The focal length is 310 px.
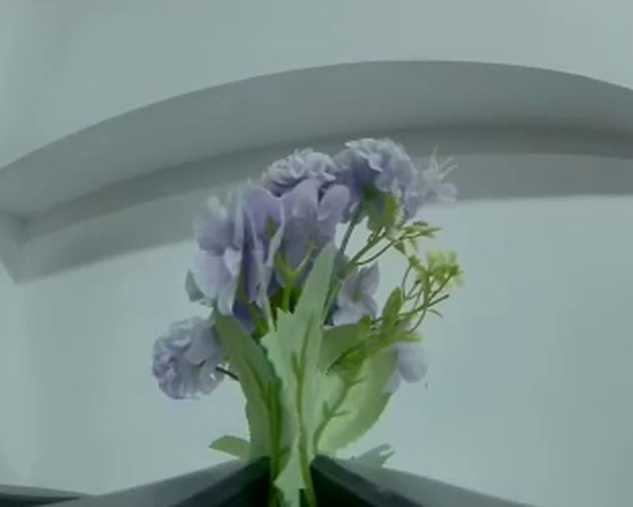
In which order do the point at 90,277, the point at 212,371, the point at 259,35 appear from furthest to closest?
the point at 90,277 → the point at 259,35 → the point at 212,371

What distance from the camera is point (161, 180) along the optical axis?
0.478 meters

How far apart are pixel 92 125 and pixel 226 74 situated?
190 mm

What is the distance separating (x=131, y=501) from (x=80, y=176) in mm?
517

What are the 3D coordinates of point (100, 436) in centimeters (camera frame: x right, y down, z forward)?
(-36.9, 29.9, 39.2)

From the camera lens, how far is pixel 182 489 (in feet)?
0.216

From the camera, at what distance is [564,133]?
522mm

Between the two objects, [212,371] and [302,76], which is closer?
[212,371]

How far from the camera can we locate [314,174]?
0.440 ft

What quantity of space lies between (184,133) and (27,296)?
0.446 meters

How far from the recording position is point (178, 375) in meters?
0.138

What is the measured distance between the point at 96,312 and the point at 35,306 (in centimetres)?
16.5

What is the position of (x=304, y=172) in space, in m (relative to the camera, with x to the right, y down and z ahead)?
(-0.005, -0.035, 0.134)

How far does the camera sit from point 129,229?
0.467 metres

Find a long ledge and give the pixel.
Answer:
(461, 123)

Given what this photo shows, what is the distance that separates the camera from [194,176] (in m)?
0.480

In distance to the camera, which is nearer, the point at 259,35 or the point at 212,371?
the point at 212,371

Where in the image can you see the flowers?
(304,261)

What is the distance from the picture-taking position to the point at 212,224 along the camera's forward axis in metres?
0.120
